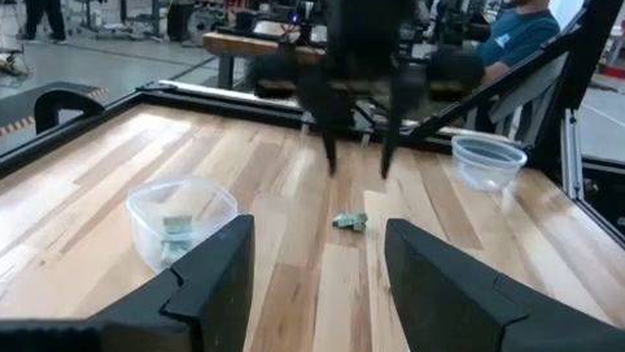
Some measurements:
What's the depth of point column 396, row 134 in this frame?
From the lens, point column 396, row 134 is about 348 millimeters away.
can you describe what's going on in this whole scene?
a robot workspace with a wood-strip tabletop is seen from a gripper's camera, with two black fingers at the bottom and another dark gripper hanging over the table. there's a clear plastic container on each side, the left one holding some greenish pieces, and a small greenish item sits between them. behind it is a busy workshop with equipment and a couple of people partly in view.
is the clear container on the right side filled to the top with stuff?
no, it looks empty
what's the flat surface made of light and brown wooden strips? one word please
table
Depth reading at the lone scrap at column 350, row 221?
From where the picture was taken, the lone scrap at column 350, row 221 is about 481 millimeters away.
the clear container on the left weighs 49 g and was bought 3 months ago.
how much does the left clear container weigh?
49 g
